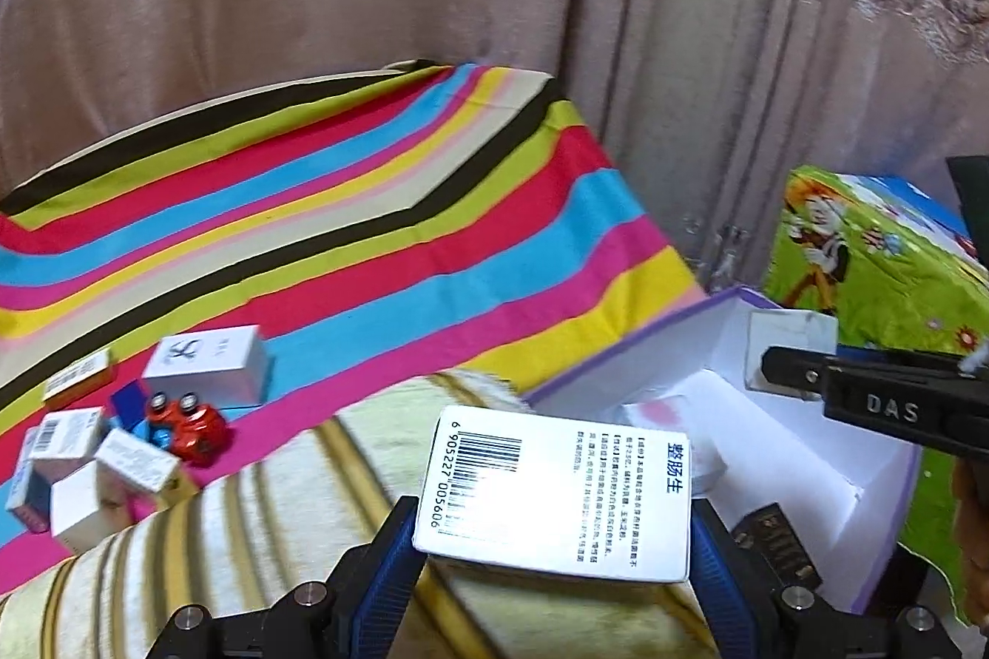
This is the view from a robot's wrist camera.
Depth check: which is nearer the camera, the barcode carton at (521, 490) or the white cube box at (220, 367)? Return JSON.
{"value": "barcode carton"}
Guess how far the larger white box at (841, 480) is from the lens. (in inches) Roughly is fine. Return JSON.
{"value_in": 16}
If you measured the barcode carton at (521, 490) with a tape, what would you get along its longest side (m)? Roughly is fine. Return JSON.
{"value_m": 0.06}
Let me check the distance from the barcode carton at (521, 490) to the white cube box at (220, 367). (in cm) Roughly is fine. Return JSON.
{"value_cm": 23}
